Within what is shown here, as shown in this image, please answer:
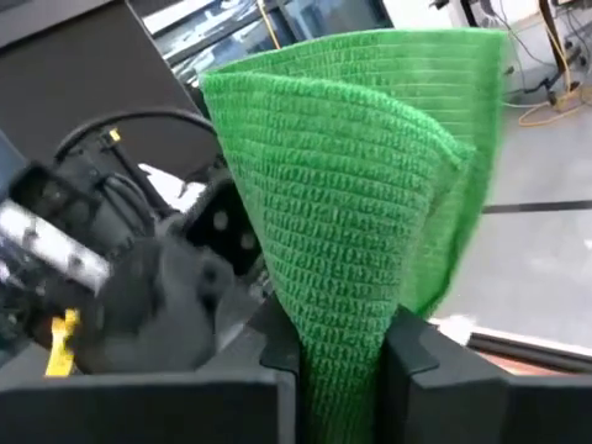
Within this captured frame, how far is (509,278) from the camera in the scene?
1777 mm

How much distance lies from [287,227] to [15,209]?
0.464 ft

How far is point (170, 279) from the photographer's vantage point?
149mm

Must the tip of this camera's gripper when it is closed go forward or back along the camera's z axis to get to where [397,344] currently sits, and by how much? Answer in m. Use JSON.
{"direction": "back", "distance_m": 0.041}

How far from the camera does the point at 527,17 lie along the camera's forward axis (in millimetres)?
2945

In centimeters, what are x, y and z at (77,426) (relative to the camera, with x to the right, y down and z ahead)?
(-2.0, 1.9, 3.6)

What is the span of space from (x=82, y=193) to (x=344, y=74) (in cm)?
14.4

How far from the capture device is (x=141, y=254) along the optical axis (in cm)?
15.9

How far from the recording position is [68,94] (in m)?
2.666

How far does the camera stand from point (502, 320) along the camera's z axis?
5.267ft

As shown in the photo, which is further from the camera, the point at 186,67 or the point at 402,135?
the point at 186,67

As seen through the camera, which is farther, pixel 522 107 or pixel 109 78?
pixel 522 107

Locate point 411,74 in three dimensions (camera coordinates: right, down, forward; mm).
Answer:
(25, -32, 87)

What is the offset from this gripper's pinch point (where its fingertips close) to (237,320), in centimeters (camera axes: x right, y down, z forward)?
(-3.1, 1.9, 4.4)

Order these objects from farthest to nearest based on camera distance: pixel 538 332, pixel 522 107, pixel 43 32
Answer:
pixel 522 107 → pixel 43 32 → pixel 538 332

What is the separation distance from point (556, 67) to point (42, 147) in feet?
12.040

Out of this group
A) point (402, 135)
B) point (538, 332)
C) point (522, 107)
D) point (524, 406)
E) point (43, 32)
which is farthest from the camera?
point (522, 107)

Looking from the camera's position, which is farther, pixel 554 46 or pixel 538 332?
pixel 554 46

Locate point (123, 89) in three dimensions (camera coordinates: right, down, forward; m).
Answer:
(-1.247, -0.960, 2.858)

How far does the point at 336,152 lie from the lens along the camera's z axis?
69 mm

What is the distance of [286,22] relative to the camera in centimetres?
390.8

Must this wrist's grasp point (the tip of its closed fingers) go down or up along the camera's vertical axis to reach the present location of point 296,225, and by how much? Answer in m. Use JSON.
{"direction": "up", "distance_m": 0.018}

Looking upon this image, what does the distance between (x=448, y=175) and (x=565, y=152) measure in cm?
275.9

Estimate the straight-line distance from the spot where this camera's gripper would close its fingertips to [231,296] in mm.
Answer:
67

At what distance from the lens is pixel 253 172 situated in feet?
0.248

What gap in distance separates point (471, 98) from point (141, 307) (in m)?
0.126

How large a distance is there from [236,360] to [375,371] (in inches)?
1.09
